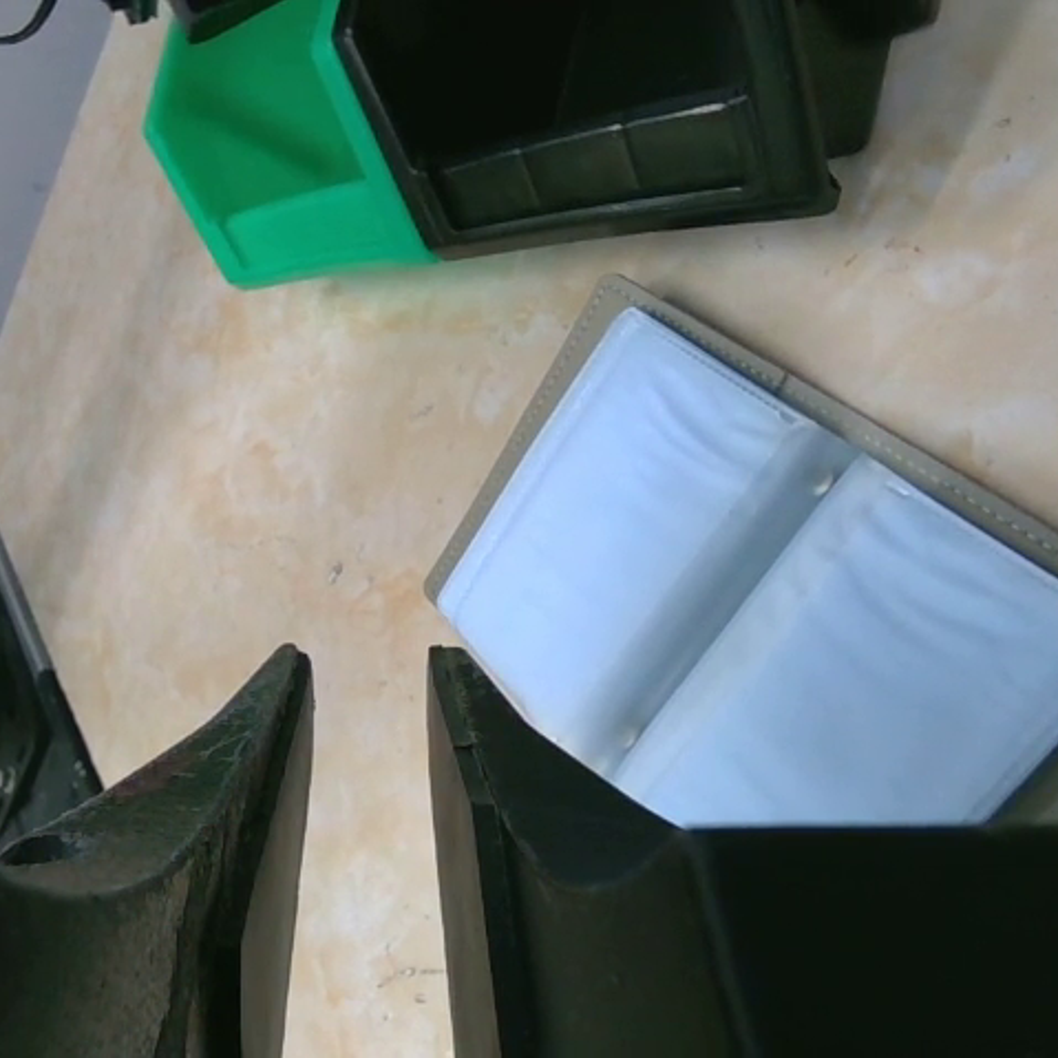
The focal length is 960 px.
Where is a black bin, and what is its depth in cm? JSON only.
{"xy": [531, 96], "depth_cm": 28.7}
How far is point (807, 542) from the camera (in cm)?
19.7
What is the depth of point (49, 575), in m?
0.552
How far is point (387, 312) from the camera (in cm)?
34.5
